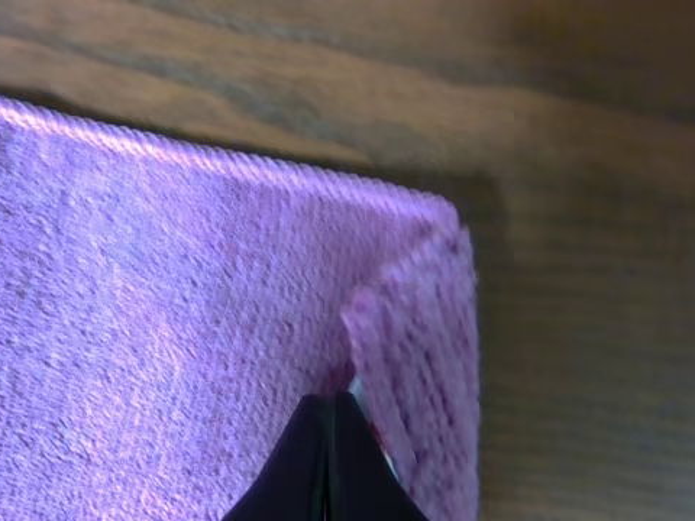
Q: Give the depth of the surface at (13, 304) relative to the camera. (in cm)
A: The estimated depth of the surface at (13, 304) from the camera is 10.2 centimeters.
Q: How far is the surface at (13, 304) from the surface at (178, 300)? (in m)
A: Measured in 3D, the distance from the surface at (13, 304) to the surface at (178, 300) is 0.039 meters.
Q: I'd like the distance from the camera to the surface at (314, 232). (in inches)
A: Along the camera's viewing axis, the surface at (314, 232) is 4.0 inches out.
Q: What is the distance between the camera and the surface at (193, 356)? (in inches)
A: Seen from the camera, the surface at (193, 356) lies at a depth of 4.0 inches.
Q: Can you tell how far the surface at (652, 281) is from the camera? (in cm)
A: The surface at (652, 281) appears at a camera distance of 10.2 centimeters.
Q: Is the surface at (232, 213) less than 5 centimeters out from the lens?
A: Nope
